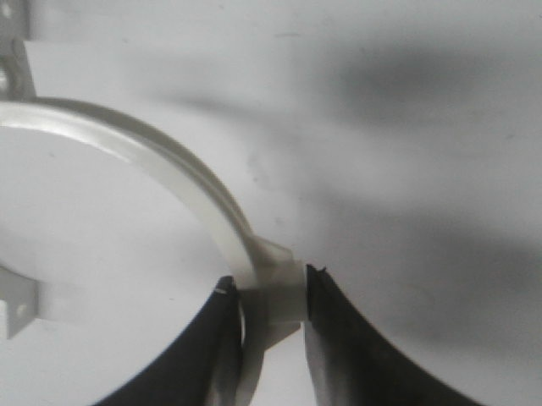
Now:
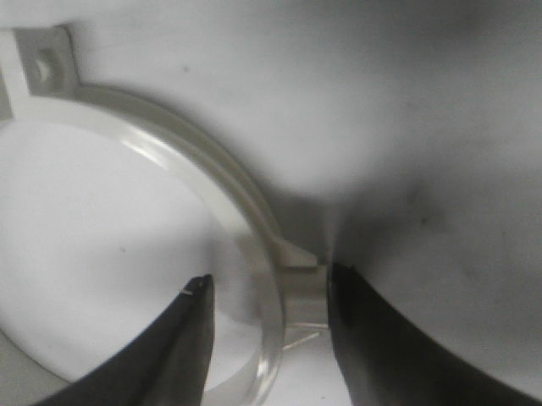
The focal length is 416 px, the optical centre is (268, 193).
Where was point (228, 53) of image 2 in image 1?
[159, 42]
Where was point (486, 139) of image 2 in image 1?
[301, 137]
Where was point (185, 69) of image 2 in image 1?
[130, 45]
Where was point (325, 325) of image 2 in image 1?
moved
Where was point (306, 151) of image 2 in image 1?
[195, 118]
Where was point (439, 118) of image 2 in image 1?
[277, 117]
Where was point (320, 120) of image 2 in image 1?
[207, 99]
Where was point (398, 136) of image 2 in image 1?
[251, 122]
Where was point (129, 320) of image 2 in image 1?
[46, 211]
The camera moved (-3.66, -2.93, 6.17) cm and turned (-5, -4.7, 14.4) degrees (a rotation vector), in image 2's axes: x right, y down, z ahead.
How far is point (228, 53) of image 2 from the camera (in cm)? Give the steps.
Match in image 1: (159, 42)
Lens distortion: small
Corrected for the turn = (159, 42) rotated by (5, 4.7, -14.4) degrees = (153, 32)
Disparity in x = 153 − 228 = -75 px
Pixels from centre = 153 − 268 = -115 px
Depth = (focal length × move right − pixels from centre × move ahead) ÷ disparity = (416 × (-3.66) − (-115) × 6.17) ÷ (-75) = (-1522.56 − (-709.55)) ÷ (-75) = -813.01 ÷ (-75) = 10.8 cm
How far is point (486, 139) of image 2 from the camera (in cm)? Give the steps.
Match in image 1: (301, 137)
Lens distortion: small
Corrected for the turn = (301, 137) rotated by (5, 4.7, -14.4) degrees = (316, 88)
Disparity in x = 316 − 486 = -170 px
Pixels from centre = 316 − 268 = 48 px
Depth = (focal length × move right − pixels from centre × move ahead) ÷ disparity = (416 × (-3.66) − 48 × 6.17) ÷ (-170) = (-1522.56 − 296.16) ÷ (-170) = -1818.72 ÷ (-170) = 10.7 cm
